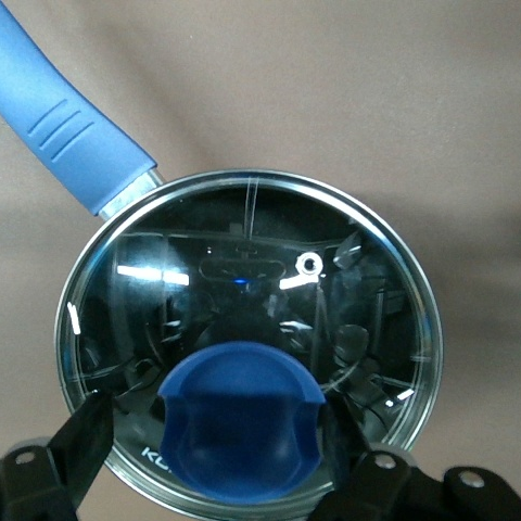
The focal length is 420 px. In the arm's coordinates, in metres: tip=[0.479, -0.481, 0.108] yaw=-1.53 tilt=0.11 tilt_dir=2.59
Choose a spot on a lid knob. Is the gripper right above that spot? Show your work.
Lid knob: at (241, 418)
Where the gripper would land: (217, 424)
Error right in the image ≈ 0.012 m
Error up in the image ≈ 0.016 m
Image right, in the arm's axes = (cos(yaw), sin(yaw)) = (cos(-1.53), sin(-1.53)) = (0.041, -0.999)
Image up, in the arm's axes = (-sin(yaw), cos(yaw)) = (0.999, 0.041)
Move = error right × image right + error up × image up = 0.012 × (0.041, -0.999) + 0.016 × (0.999, 0.041) = (0.016, -0.011) m
Target = tip + move = (0.479, -0.481) + (0.016, -0.011) = (0.495, -0.492) m
Length of the move = √(0.016² + (-0.011)²) = 0.019 m
Lined up (within 0.02 m)? 0.019 < 0.02, so yes
